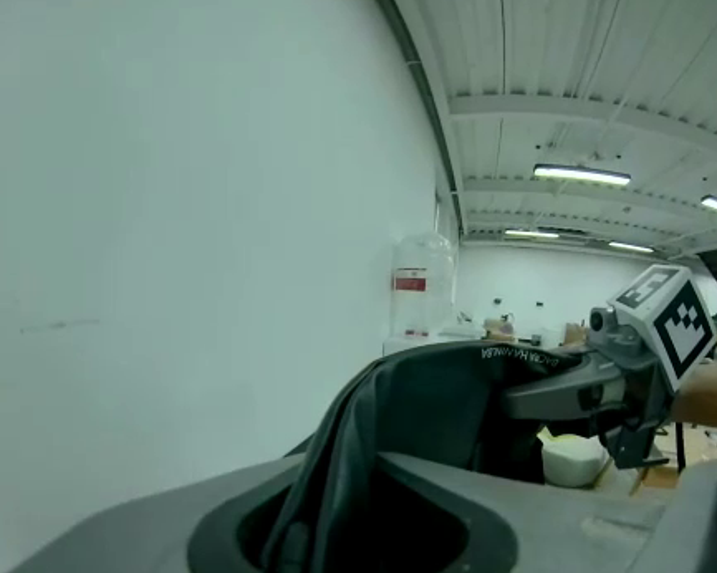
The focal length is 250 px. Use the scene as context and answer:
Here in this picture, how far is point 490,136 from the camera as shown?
2481 millimetres

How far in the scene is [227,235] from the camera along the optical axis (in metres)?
0.394

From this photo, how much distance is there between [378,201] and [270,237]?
0.644 meters

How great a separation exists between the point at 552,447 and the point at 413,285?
1218mm

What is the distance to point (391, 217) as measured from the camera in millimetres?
1184

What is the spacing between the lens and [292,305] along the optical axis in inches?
21.62

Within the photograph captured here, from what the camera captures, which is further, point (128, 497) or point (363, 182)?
point (363, 182)

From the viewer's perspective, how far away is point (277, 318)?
503 mm

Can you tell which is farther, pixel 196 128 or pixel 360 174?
pixel 360 174

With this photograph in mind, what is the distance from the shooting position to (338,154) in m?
0.729

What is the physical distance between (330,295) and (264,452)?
0.437 metres

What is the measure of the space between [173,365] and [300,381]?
0.327 meters

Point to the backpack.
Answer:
[446, 398]

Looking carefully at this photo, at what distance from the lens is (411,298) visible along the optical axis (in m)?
1.114

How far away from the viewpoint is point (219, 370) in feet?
1.208

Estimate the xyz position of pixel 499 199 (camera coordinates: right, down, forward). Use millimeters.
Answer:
(2397, -1539, 4034)

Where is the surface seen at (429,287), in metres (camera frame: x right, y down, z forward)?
(0.310, 0.000, 1.083)

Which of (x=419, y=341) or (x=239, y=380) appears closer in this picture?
(x=239, y=380)
